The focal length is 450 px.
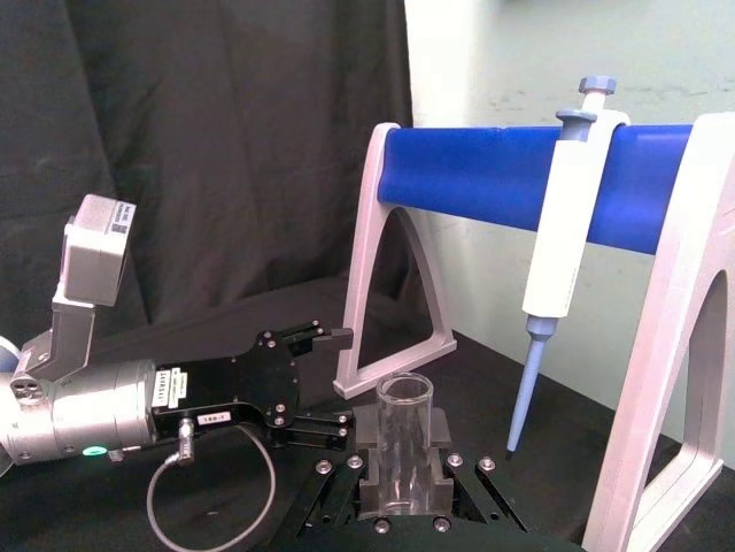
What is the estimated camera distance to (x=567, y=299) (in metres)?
0.27

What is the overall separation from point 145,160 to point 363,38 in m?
0.41

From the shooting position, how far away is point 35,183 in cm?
57.1

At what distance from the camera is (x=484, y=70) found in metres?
0.81

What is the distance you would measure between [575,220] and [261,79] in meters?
0.58

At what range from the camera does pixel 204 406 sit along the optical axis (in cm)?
29.9

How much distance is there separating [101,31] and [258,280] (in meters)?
0.41

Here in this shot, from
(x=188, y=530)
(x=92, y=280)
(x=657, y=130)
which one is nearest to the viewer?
(x=92, y=280)

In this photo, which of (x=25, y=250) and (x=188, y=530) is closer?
(x=188, y=530)

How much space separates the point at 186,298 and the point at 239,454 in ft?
1.22

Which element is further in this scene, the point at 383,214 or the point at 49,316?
the point at 49,316

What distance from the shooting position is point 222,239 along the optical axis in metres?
0.72

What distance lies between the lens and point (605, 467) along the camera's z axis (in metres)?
0.27

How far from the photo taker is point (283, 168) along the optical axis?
0.74m

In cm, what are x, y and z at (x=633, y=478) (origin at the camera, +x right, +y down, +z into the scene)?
(15.2, 11.5, 25.6)

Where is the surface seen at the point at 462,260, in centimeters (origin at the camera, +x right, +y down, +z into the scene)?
(21.4, -3.7, 101.5)

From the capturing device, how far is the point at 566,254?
26.0 centimetres

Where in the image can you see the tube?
(404,437)
